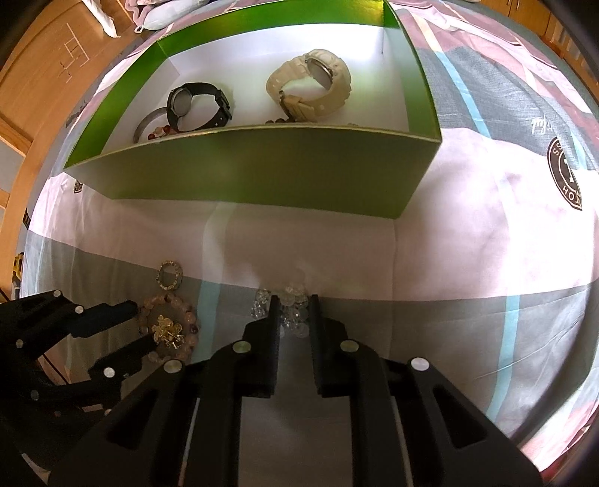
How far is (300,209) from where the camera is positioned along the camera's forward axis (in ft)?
0.466

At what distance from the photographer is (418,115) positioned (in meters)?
0.084

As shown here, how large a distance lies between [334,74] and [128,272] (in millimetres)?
227

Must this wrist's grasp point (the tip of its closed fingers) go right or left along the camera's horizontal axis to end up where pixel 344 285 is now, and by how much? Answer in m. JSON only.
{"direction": "right", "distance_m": 0.026}

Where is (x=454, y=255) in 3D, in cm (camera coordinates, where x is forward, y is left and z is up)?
(11.7, -9.7, -0.7)

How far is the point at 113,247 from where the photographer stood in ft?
0.552

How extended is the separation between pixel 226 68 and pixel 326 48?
0.386 feet

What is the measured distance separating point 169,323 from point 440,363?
0.178 m

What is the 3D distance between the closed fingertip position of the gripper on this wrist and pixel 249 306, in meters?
0.029

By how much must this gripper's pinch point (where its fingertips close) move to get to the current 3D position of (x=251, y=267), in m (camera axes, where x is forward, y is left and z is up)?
(0.009, 0.028, 0.022)

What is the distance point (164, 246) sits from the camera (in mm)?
155

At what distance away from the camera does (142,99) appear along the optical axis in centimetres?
19.0

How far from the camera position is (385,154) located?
2.99 inches

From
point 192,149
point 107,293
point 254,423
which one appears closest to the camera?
point 192,149

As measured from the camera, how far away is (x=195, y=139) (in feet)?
0.273

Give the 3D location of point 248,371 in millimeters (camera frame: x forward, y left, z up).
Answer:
(69, 16, -44)

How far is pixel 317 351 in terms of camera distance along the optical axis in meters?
0.080

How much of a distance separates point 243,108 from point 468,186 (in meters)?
0.195

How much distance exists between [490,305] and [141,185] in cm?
25.6

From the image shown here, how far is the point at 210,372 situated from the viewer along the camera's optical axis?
6.4 centimetres

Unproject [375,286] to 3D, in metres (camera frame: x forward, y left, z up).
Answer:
(0.123, -0.045, -0.024)

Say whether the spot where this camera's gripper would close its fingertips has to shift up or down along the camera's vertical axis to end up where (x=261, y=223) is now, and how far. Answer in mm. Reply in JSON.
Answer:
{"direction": "up", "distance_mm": 50}

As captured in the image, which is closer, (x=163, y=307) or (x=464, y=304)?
(x=464, y=304)

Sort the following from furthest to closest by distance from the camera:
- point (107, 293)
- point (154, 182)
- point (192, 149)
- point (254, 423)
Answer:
point (107, 293) > point (154, 182) > point (254, 423) > point (192, 149)

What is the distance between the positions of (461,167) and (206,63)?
1.002 ft

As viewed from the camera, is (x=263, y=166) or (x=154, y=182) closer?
(x=263, y=166)

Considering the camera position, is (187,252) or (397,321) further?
(187,252)
